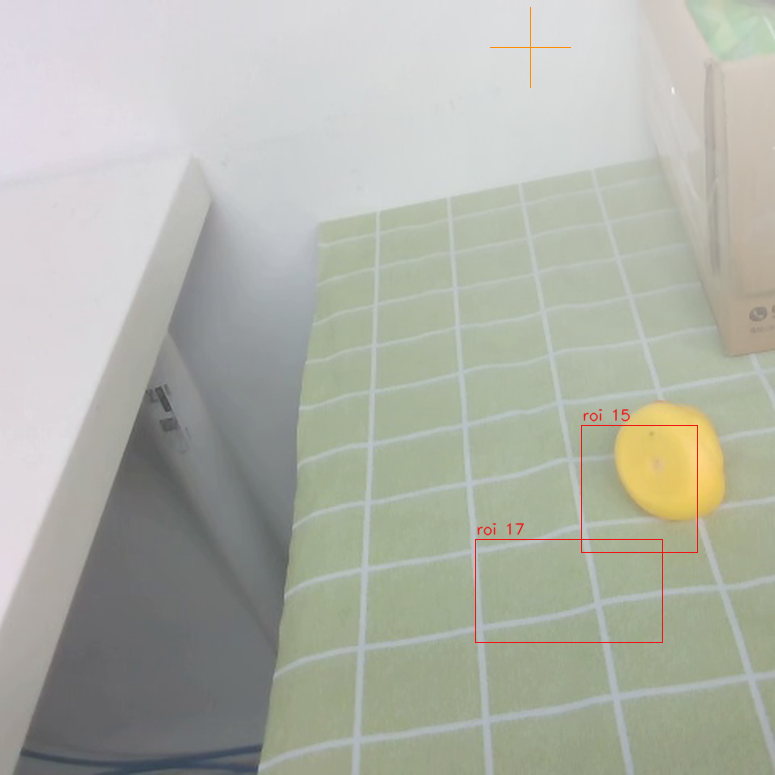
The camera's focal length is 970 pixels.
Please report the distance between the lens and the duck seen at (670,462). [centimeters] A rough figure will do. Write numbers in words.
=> forty-one centimetres
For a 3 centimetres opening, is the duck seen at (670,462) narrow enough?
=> no
